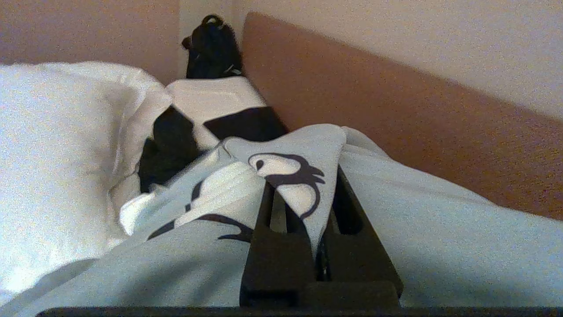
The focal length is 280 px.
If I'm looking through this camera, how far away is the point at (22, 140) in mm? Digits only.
637
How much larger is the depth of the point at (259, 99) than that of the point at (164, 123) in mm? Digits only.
248
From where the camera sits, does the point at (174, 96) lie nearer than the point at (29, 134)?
no
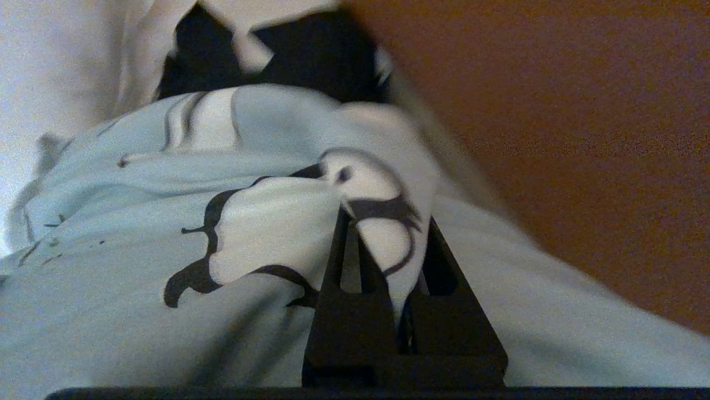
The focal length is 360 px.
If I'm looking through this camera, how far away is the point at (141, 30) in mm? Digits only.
794
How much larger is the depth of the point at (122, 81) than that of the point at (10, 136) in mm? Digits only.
213
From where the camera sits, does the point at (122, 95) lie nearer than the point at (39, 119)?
no
